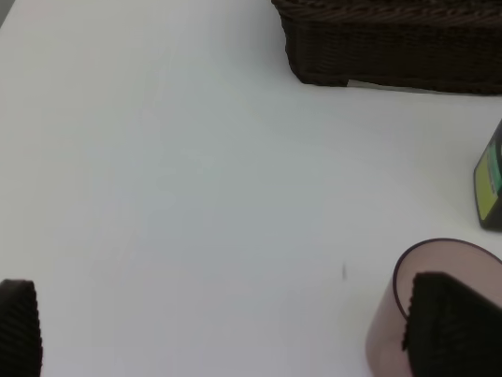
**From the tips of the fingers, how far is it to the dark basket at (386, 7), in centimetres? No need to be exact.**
My estimate: 39 centimetres.

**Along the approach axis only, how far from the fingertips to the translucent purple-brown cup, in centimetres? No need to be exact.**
17 centimetres in the pointing direction.

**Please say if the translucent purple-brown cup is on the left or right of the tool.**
Easy: right.

